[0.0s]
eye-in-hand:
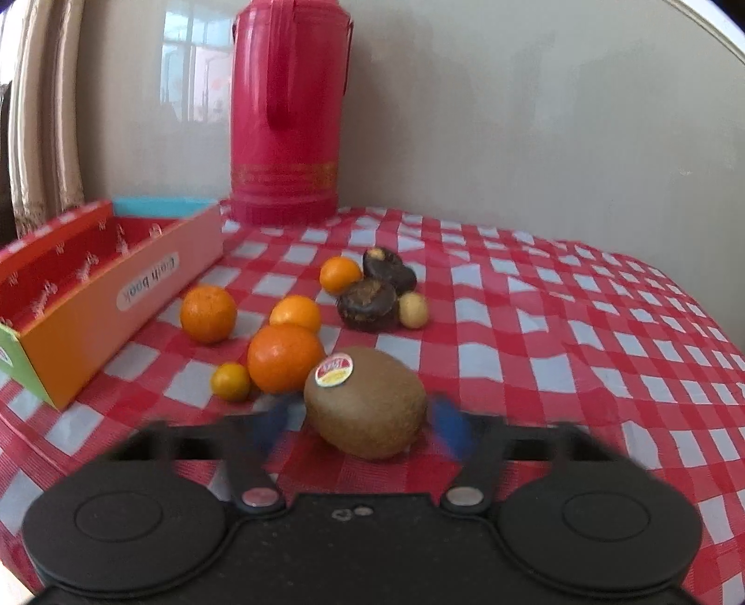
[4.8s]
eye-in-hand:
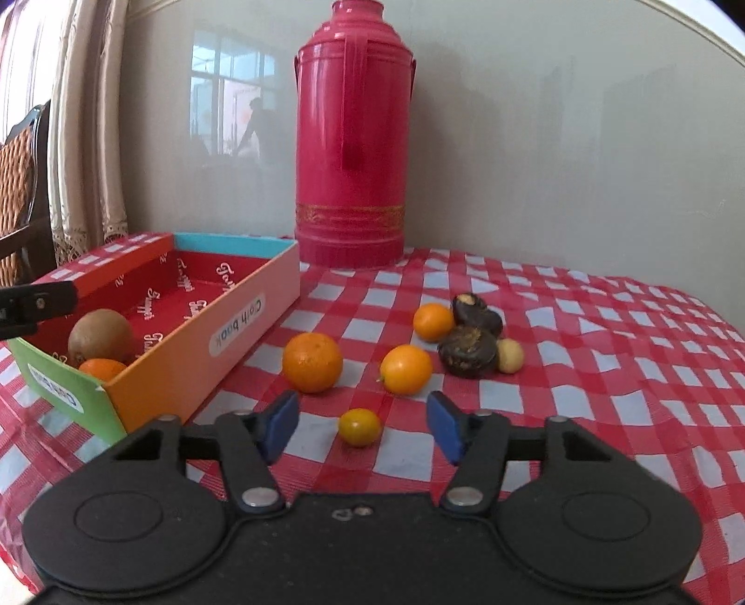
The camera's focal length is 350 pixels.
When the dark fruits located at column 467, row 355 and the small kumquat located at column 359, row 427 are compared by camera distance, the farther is the dark fruits.
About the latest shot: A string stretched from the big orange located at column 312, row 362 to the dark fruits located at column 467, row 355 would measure 10cm.
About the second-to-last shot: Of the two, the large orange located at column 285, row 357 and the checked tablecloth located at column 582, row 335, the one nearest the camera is the large orange.
